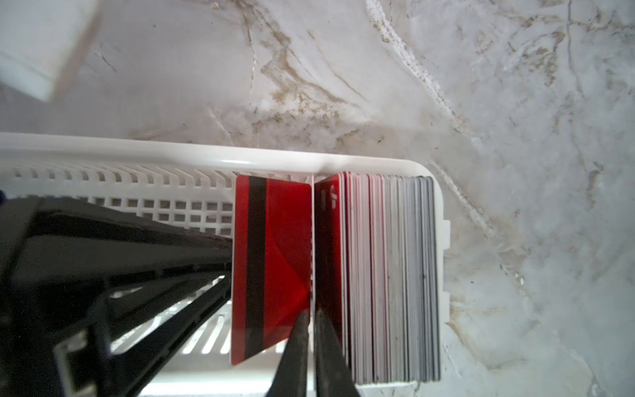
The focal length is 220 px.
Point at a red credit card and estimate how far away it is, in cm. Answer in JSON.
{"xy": [272, 218], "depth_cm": 9.0}
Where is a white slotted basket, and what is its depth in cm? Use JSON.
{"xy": [161, 181], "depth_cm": 14.2}
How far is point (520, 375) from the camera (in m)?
0.160
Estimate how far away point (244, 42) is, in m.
0.152
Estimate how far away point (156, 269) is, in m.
0.079
